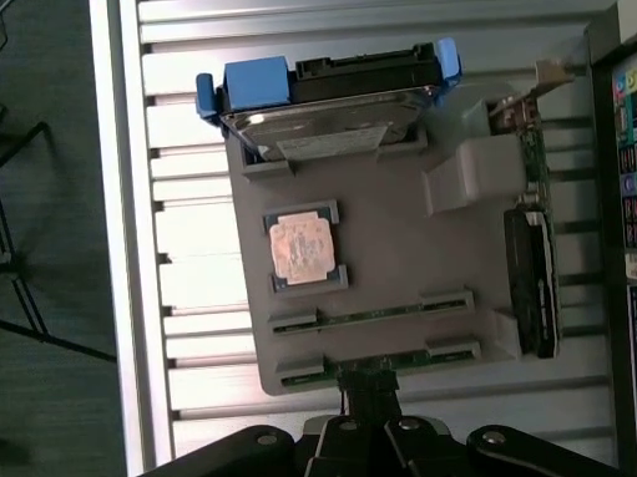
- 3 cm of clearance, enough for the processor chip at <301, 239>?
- No
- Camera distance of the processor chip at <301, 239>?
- ~35 cm
